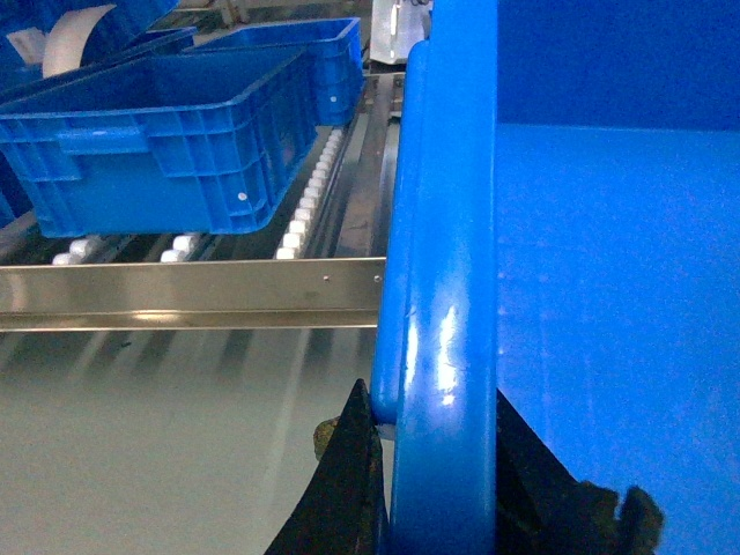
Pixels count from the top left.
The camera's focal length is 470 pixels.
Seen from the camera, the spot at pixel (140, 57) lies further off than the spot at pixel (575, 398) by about 0.689m.
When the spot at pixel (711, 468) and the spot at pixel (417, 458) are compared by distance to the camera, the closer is the spot at pixel (417, 458).
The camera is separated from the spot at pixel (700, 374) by 0.232m.
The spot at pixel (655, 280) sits 0.259m from the camera.
